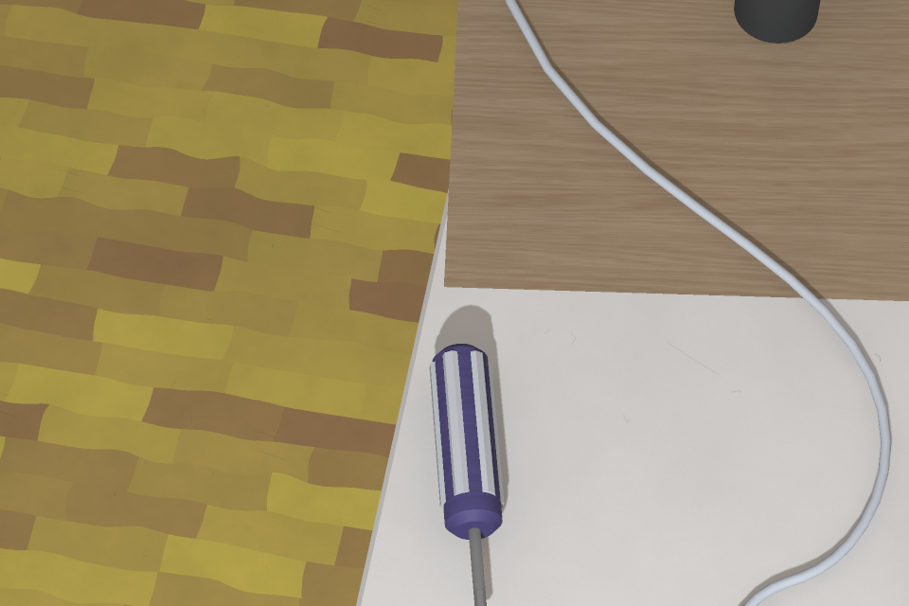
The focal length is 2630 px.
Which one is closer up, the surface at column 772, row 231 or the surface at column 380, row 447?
The surface at column 772, row 231.

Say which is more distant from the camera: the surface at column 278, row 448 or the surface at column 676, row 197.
The surface at column 278, row 448.

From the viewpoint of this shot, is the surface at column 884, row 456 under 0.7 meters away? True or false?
False.

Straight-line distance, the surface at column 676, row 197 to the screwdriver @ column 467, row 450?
Approx. 0.15 meters.

